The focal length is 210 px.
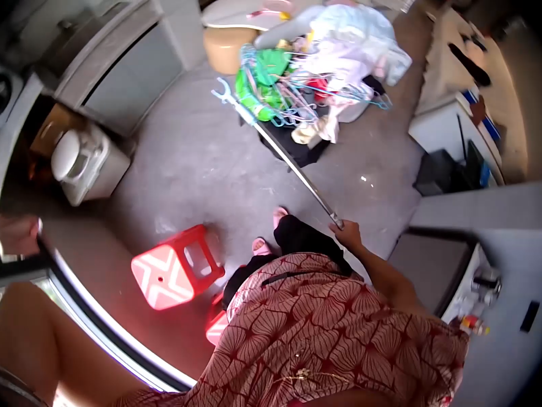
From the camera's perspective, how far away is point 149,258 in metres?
0.777

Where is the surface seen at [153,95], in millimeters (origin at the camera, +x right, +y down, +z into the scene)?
(-834, -784, 1176)

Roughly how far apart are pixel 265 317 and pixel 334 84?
2.617 feet

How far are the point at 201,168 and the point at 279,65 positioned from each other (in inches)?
31.35

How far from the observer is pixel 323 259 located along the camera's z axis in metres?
0.424

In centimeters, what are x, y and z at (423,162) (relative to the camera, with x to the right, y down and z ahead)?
(116.6, -30.7, 125.2)

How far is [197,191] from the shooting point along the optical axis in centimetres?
122.7

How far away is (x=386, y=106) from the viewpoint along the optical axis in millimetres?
671

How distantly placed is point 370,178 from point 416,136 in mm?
563

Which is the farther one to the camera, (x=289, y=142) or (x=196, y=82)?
(x=196, y=82)

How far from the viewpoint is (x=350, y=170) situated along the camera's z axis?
1.280 metres

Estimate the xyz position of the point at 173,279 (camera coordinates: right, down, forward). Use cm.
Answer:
(-41.6, 33.3, 79.1)

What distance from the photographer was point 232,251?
124.2 centimetres

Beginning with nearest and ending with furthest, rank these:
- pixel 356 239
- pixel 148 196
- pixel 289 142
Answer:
pixel 356 239
pixel 289 142
pixel 148 196

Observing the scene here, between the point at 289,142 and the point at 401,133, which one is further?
the point at 401,133

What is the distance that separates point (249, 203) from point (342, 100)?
80.7 cm

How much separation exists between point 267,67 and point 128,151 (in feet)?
3.586

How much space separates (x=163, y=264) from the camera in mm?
781

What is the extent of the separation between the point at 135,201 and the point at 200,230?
1.592ft

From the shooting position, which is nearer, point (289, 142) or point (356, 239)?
point (356, 239)

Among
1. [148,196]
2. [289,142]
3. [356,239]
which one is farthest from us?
[148,196]

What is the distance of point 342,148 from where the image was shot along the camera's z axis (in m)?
1.257

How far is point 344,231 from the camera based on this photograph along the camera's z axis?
56.5 centimetres
